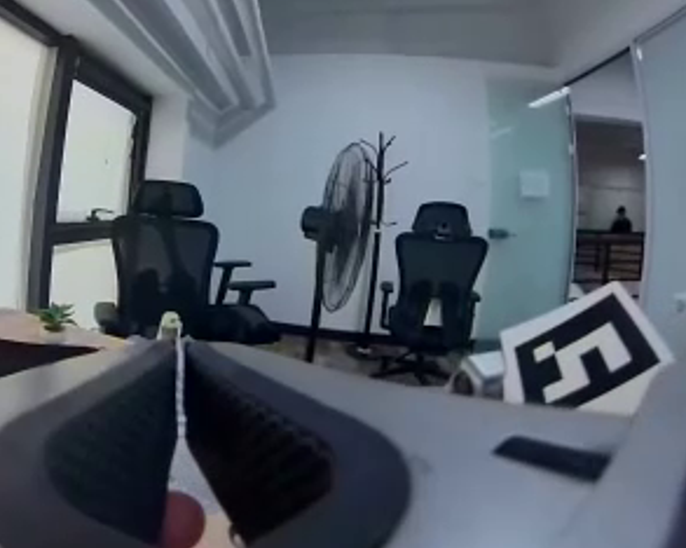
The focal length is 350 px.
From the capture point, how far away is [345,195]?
1773 mm

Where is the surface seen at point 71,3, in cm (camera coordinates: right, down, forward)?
(-85.7, -91.5, 71.1)

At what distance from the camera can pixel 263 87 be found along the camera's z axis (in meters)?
2.47

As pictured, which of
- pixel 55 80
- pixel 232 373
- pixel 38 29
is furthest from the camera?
pixel 55 80

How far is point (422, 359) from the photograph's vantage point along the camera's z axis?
273.5 cm

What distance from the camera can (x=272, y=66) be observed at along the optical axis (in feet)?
9.41

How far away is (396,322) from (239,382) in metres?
2.34

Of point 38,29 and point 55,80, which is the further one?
point 55,80

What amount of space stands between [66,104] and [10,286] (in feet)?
2.79

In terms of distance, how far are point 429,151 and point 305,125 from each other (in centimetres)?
110.8

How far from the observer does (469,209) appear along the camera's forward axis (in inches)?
128.66

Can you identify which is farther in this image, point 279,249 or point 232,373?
point 279,249

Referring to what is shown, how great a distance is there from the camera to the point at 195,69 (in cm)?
193.2

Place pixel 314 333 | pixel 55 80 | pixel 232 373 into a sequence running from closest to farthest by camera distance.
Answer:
pixel 232 373, pixel 55 80, pixel 314 333

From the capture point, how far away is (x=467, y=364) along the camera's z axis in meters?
0.19

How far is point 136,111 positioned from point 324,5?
2.24 metres

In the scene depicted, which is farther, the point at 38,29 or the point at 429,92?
the point at 429,92

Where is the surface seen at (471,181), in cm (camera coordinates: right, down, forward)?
(115.3, -74.6, 324.0)

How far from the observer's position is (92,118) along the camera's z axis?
1330 mm

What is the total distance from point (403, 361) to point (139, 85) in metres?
2.58

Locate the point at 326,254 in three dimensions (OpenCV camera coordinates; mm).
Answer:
(-79, -97, 1841)

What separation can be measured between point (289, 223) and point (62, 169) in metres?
2.04

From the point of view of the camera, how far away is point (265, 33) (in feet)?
9.24
